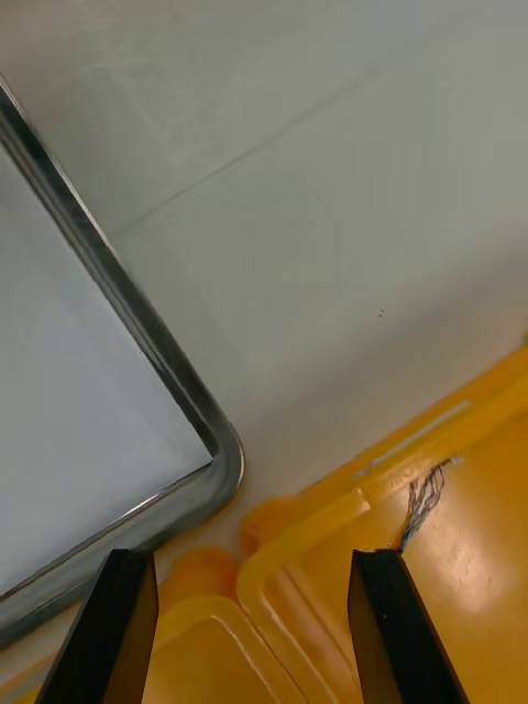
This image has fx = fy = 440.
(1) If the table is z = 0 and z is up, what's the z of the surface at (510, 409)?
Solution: Measured up from the table, the surface at (510, 409) is at 6.6 centimetres.
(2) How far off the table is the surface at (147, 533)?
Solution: Relative to the table, the height of the surface at (147, 533) is 2.4 centimetres.
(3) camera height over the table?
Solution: The lens's height over the table is 29.5 centimetres.
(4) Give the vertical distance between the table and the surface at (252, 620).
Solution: Measured up from the table, the surface at (252, 620) is at 6.6 centimetres.
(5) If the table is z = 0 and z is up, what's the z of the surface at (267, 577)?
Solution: Measured up from the table, the surface at (267, 577) is at 6.6 centimetres.
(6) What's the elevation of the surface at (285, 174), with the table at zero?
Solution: Measured up from the table, the surface at (285, 174) is at 0.0 centimetres.
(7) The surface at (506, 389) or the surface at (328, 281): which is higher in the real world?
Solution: Of the surface at (506, 389) and the surface at (328, 281), the surface at (506, 389) is higher.
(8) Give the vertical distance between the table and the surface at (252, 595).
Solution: The surface at (252, 595) is 6.6 centimetres above the table.
